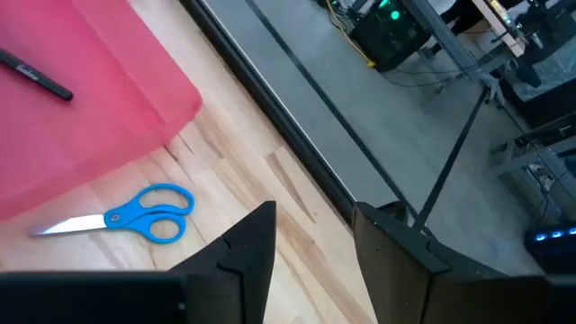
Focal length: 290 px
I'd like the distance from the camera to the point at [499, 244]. around 253.6 cm
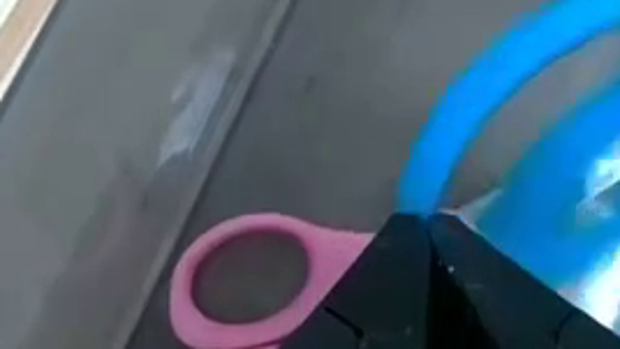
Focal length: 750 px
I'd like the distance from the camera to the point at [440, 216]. around 10.4 cm
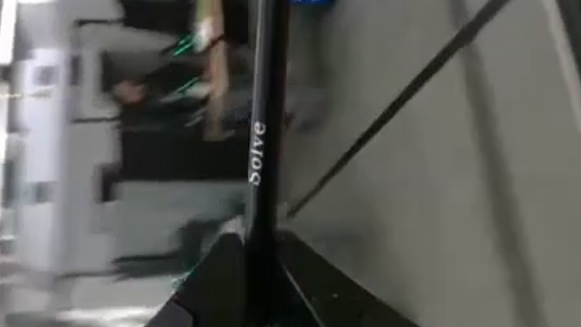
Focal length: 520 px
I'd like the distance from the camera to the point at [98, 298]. around 373.5 cm
